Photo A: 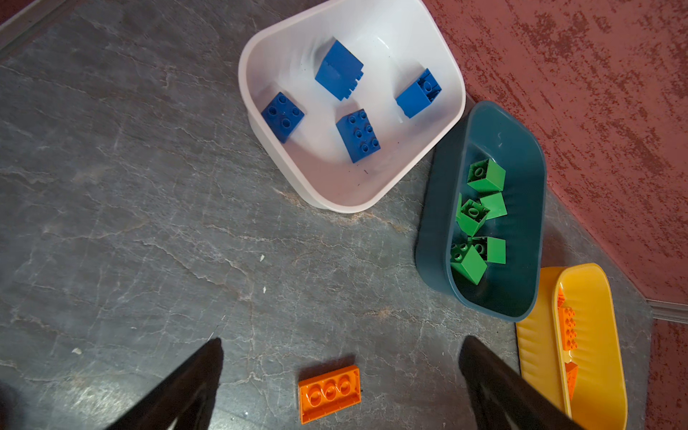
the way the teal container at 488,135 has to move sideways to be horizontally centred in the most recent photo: left.
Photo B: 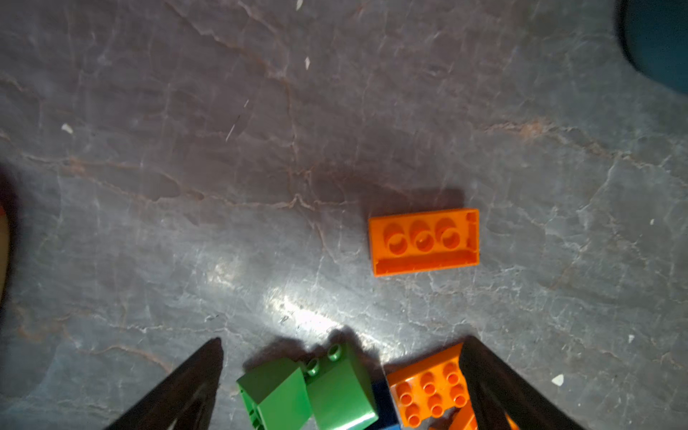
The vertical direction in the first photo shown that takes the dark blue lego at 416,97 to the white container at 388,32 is up.
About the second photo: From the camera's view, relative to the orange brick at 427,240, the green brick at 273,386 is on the left.
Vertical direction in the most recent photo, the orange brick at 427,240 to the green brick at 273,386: down.
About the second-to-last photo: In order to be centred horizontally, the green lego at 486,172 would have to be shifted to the left.
